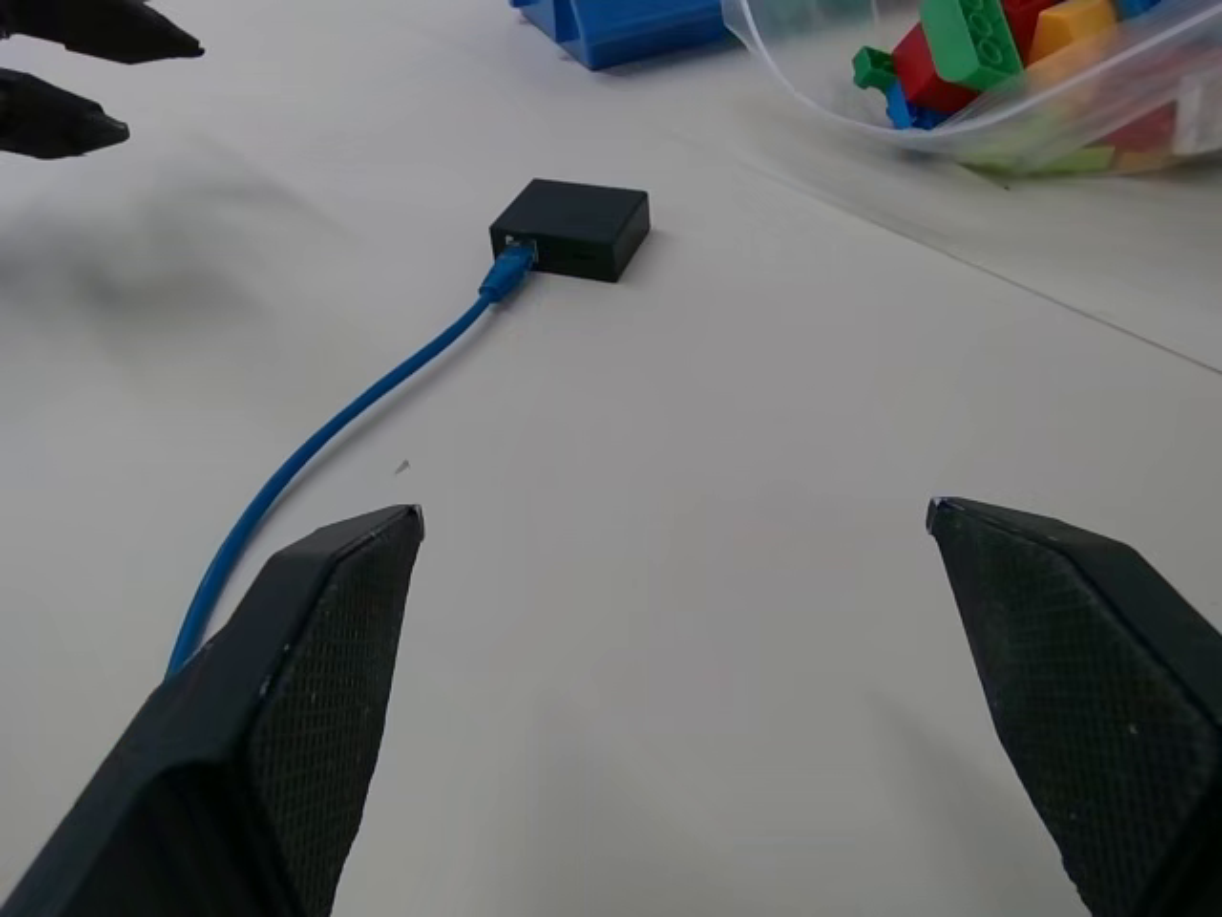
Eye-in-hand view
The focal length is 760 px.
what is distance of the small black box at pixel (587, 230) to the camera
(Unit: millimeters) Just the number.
290
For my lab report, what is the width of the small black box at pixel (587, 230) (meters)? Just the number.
0.058
